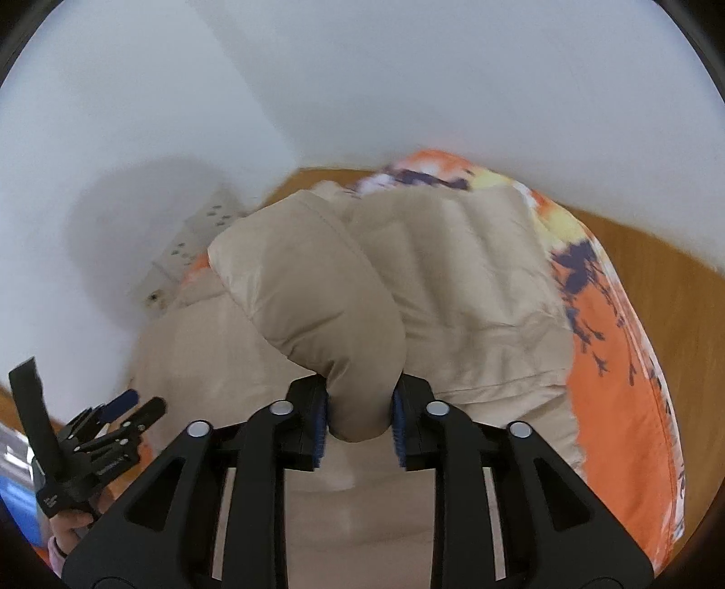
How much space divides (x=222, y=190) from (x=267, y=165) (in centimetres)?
10.6

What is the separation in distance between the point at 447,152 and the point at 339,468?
0.369m

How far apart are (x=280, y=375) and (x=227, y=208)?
381 mm

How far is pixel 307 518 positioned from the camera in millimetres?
144

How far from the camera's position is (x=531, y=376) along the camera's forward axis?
0.466 feet

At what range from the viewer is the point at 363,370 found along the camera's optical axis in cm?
9.2

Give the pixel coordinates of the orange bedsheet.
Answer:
(621, 390)

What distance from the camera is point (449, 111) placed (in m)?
0.260

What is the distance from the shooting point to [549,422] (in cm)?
12.5

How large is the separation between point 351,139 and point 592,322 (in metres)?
0.418

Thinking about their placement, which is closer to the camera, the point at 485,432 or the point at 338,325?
the point at 485,432

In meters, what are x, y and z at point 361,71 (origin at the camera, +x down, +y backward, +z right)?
(-0.295, -0.269, 0.006)

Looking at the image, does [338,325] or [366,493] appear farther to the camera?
[366,493]

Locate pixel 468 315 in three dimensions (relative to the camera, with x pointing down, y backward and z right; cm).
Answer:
(1.2, -17.7, 7.5)

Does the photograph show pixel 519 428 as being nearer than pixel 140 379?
Yes

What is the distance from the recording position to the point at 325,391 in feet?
0.301

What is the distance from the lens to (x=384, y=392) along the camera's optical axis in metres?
0.095

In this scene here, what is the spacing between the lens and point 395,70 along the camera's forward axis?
246mm
